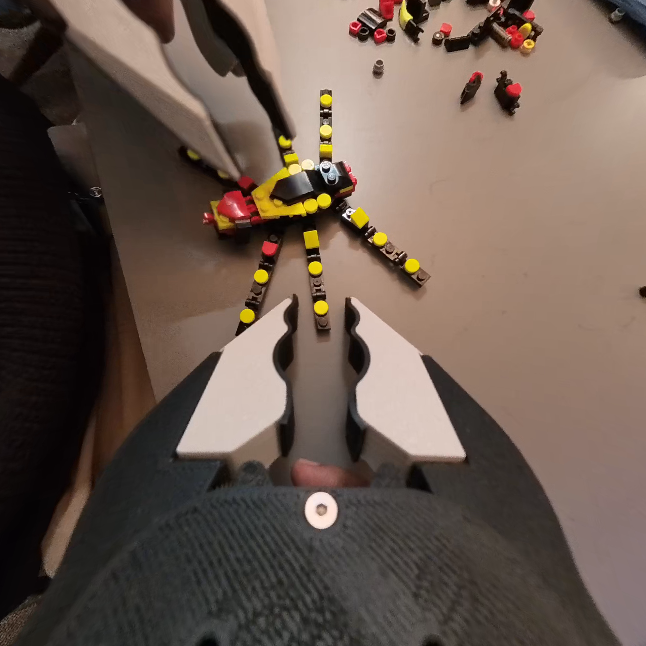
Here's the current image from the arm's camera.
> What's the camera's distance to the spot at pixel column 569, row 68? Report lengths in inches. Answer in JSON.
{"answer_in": 7.6}
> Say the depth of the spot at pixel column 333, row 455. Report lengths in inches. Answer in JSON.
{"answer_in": 5.7}
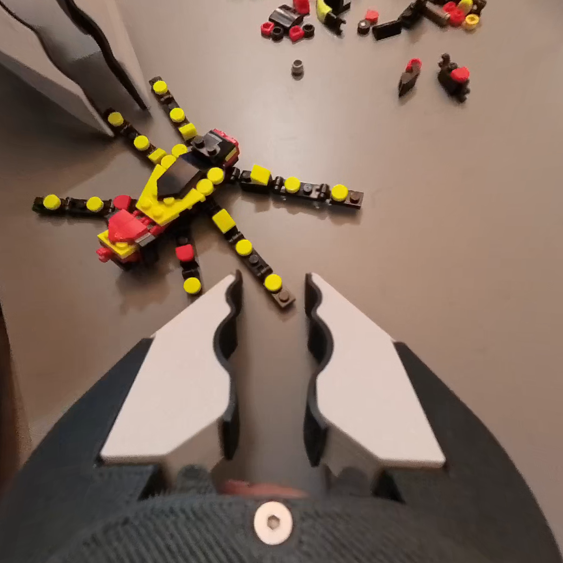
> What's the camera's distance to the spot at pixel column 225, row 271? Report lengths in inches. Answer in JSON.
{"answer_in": 6.4}
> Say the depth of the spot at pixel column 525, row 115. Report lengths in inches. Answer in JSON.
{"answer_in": 7.3}
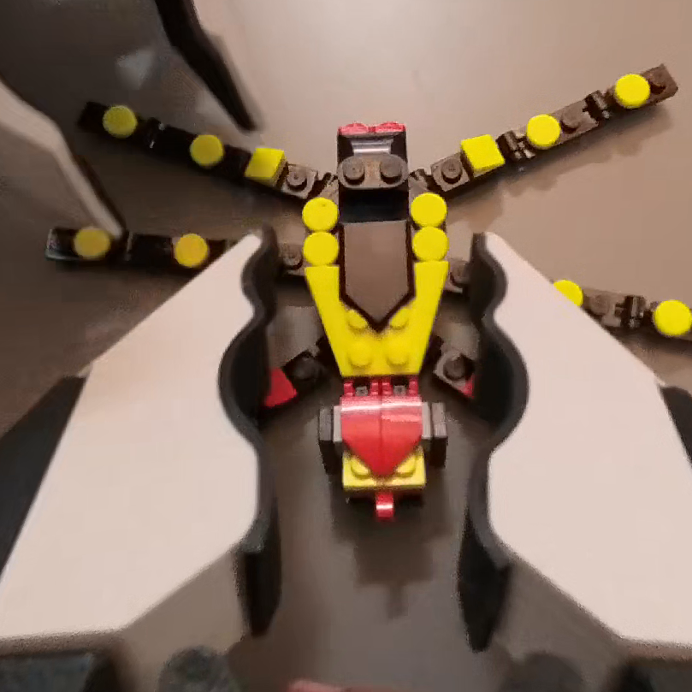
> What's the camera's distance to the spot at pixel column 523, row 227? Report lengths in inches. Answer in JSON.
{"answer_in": 6.6}
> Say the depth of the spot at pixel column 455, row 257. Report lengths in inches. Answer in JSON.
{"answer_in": 6.5}
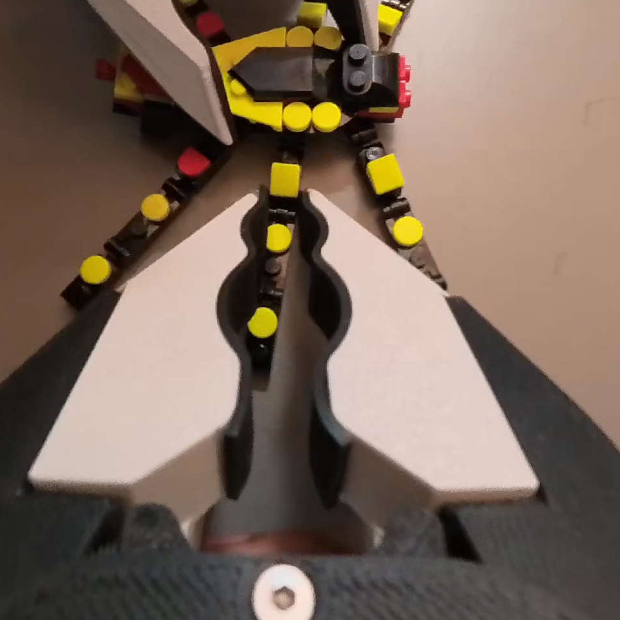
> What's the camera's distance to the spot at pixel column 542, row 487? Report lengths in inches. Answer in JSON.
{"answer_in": 2.7}
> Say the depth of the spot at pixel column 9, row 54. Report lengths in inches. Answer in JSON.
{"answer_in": 6.3}
